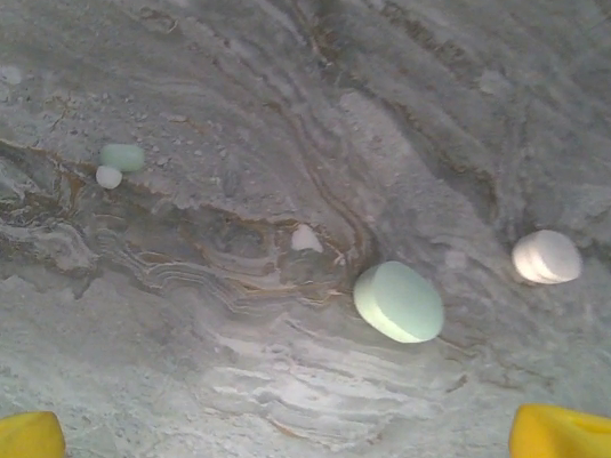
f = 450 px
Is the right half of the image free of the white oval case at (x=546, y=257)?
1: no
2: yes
1
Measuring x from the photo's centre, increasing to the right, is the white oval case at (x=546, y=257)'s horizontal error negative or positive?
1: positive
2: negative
1
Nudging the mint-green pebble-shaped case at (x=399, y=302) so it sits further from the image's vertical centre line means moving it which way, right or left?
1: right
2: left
1
